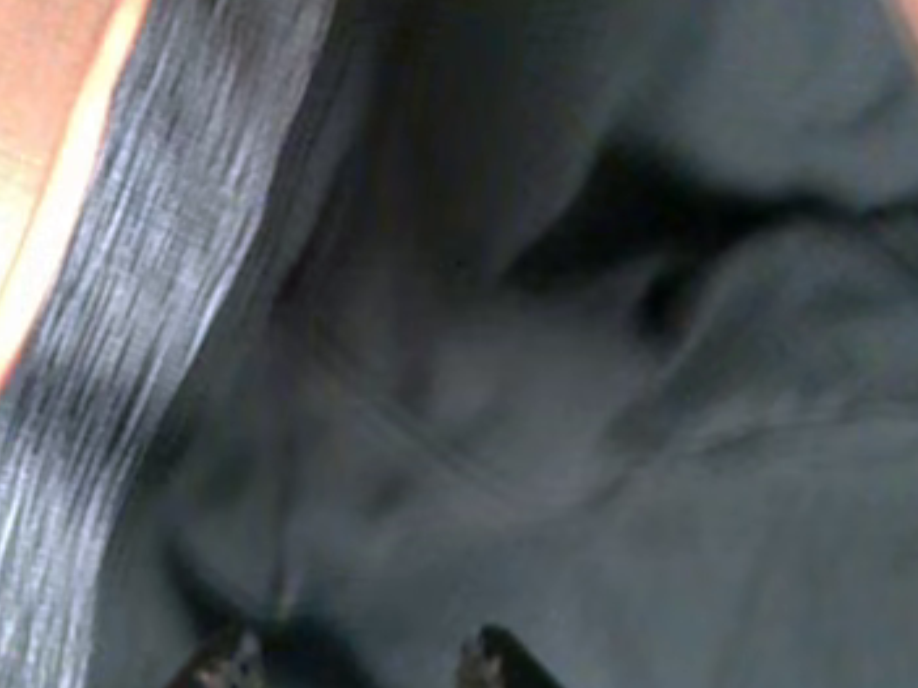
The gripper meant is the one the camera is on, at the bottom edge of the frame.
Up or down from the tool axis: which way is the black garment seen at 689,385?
down
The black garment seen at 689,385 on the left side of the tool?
Nope
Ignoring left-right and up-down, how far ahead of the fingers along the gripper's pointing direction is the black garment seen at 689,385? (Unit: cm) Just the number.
12.8
